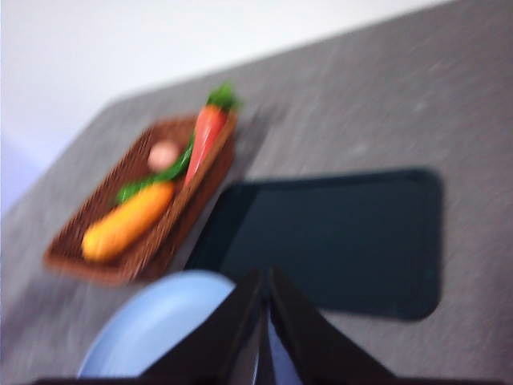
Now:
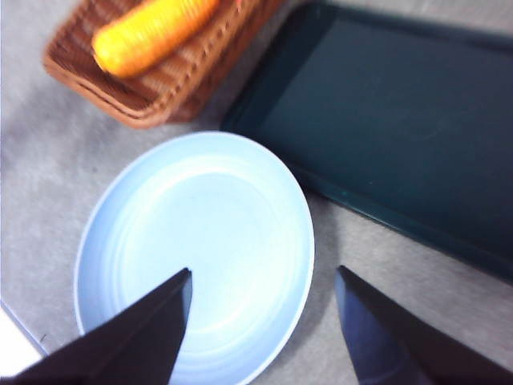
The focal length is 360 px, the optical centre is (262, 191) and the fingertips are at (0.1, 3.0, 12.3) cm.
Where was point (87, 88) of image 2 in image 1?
[77, 273]
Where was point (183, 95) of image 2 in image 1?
[147, 255]
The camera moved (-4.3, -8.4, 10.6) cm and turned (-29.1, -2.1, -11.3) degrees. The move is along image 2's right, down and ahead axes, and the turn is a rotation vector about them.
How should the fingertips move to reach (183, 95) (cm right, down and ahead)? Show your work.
Match in image 1: (147, 255)
Lens distortion: small
Without the rotation = (147, 255) rotated by (29.1, 2.1, 11.3) degrees = (164, 44)
Shift in y = 44 − 95 = -51 px
Pixels from centre = 44 − 191 = -147 px
Depth = (focal length × move down − pixels from centre × move ahead) ÷ shift = (360 × (-8.4) − (-147) × 10.6) ÷ (-51) = (-3024 − (-1558.2)) ÷ (-51) = -1465.8 ÷ (-51) = 28.7 cm
Right of the camera = (x − centre x) × depth ÷ focal length = (183 − 262) × 28.7 ÷ 360 = -6.3 cm
Down from the camera = (y − centre y) × depth ÷ focal length = (95 − 191) × 28.7 ÷ 360 = -7.7 cm
Offset = (right, down, depth) − fingertips = (-6.3, -7.7, 28.7) − (0.1, 3.0, 12.3) = (-6.4, -10.7, 16.4) cm
Between the fingers? no
